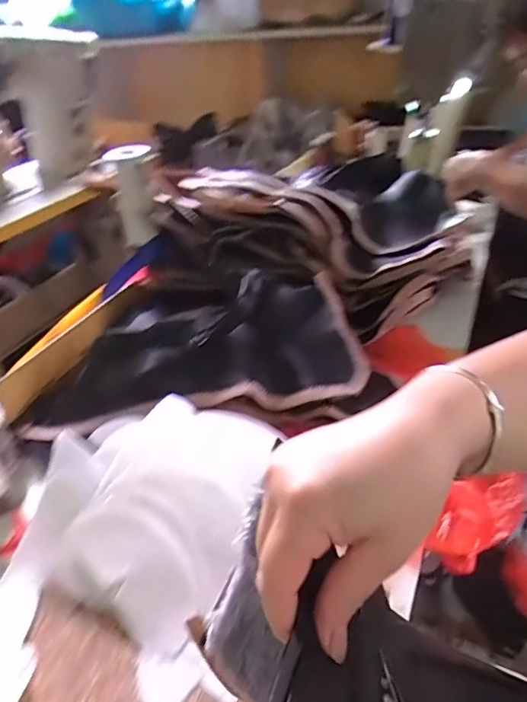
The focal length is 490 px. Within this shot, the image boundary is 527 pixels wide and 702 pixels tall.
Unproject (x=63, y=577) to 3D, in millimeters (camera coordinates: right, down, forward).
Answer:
(-182, 206, 446)

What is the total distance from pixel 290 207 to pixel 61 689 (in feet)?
2.110

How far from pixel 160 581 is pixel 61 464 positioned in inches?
6.43

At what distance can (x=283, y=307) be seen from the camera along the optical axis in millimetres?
664

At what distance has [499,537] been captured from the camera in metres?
0.509

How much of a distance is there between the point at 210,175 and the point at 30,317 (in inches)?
52.78

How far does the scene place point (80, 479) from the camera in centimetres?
49.8

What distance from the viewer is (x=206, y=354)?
2.100ft

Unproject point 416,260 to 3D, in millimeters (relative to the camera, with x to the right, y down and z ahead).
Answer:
(214, -126, 689)

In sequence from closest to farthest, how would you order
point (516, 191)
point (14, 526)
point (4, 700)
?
point (4, 700) < point (14, 526) < point (516, 191)

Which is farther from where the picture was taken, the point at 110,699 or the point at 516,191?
the point at 516,191

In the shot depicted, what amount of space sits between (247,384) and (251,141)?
2.246m

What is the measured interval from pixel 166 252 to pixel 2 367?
114.0 centimetres

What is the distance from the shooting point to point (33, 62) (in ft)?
5.566

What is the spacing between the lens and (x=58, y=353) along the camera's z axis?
77.5cm

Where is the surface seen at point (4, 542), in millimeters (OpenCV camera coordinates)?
(-279, 206, 528)

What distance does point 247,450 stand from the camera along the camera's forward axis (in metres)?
0.510

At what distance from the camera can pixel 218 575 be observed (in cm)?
43.3

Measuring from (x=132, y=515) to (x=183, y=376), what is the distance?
21.3 centimetres

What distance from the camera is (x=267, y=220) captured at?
0.759 m

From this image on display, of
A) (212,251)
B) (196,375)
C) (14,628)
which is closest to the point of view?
(14,628)

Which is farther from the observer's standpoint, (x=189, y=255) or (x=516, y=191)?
(x=516, y=191)

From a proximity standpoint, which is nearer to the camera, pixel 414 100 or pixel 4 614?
pixel 4 614
